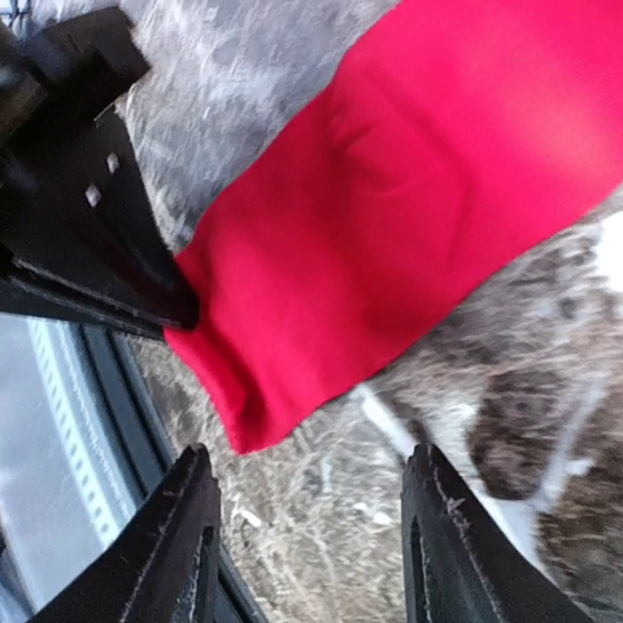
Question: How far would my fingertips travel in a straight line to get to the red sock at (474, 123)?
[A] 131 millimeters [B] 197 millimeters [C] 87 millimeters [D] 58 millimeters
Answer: C

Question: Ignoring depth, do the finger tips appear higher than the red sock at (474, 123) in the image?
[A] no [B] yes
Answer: A

